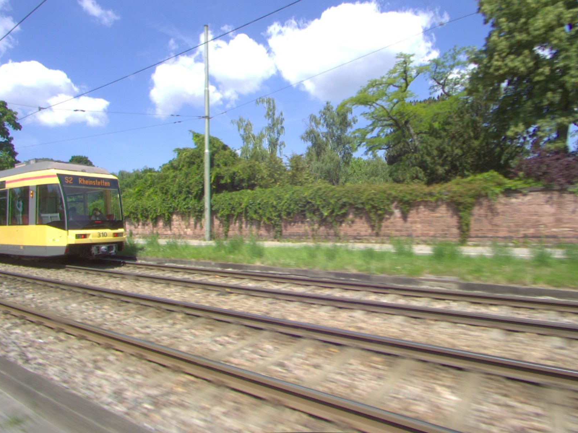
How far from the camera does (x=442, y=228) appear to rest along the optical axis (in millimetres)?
13986

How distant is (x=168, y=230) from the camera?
23.1 metres

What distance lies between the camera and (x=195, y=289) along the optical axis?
7838 mm

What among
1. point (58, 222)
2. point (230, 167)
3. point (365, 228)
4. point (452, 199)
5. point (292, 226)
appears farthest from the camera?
point (230, 167)

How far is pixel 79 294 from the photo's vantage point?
7.68m

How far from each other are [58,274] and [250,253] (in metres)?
5.50

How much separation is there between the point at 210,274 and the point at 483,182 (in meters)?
10.5

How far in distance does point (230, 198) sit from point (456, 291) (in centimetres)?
1474

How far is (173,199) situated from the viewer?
2244cm

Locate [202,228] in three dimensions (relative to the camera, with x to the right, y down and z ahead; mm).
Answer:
(-5093, 692, 21372)

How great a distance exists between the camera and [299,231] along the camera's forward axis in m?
17.7

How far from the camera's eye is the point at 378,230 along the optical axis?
1544 cm

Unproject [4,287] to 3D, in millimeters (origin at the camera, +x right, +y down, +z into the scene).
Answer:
(-6718, 1629, 8752)

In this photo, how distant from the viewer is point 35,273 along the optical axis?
35.4 feet

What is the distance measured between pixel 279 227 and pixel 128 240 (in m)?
7.66

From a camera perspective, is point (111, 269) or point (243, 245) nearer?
point (111, 269)

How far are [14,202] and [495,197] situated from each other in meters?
17.3

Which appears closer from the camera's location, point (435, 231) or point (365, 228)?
point (435, 231)

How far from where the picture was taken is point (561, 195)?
38.9ft

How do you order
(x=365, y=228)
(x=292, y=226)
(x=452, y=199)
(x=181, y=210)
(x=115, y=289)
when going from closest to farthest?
(x=115, y=289), (x=452, y=199), (x=365, y=228), (x=292, y=226), (x=181, y=210)

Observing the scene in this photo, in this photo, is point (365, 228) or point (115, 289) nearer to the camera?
point (115, 289)

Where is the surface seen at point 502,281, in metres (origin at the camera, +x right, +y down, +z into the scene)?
(4.13, 1.22, 6.63)

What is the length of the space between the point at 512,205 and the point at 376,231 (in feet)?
17.2
